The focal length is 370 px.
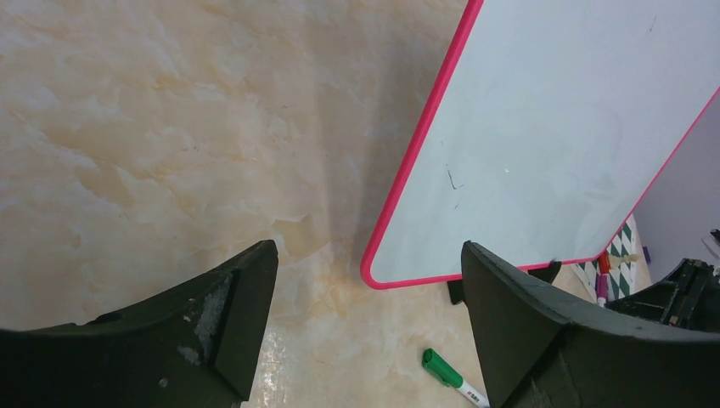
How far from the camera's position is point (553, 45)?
0.716ft

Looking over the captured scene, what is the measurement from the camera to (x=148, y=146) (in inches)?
7.95

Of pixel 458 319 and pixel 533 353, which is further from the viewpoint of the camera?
pixel 458 319

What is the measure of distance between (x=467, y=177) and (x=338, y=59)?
0.161m

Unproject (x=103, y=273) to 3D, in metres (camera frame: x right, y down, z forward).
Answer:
(-0.126, 0.033, 0.174)

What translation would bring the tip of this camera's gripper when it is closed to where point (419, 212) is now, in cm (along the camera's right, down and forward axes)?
(3.3, -1.4, 8.4)

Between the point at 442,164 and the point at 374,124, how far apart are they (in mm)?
121

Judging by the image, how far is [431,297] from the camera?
12.23 inches

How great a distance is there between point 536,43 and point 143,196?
235 millimetres

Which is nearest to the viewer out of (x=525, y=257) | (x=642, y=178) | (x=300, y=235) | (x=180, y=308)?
(x=180, y=308)

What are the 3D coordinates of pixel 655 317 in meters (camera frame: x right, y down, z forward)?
(0.382, 0.149, 0.478)

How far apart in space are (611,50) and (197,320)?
0.304 meters

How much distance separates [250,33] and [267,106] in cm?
5.9

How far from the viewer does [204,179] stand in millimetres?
217

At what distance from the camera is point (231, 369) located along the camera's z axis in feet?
0.332

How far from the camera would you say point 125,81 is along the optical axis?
0.668 ft

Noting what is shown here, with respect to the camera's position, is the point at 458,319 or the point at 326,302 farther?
the point at 458,319

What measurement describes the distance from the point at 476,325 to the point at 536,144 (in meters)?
0.189

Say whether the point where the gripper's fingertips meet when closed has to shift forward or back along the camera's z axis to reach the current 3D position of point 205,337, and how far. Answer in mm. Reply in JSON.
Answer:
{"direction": "back", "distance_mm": 65}

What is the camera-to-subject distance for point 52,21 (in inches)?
7.45

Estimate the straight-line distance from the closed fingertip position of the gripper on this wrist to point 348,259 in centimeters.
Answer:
12.1

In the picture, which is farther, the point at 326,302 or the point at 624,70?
the point at 624,70

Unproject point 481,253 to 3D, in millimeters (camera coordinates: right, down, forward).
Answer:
(41, 18, 130)

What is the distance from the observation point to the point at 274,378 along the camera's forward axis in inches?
8.30

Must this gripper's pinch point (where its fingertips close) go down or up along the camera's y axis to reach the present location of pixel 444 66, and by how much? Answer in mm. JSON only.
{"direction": "up", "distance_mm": 89}

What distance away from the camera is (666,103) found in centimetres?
35.0

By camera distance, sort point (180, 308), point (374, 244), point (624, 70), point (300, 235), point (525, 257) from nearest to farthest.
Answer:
1. point (180, 308)
2. point (374, 244)
3. point (300, 235)
4. point (624, 70)
5. point (525, 257)
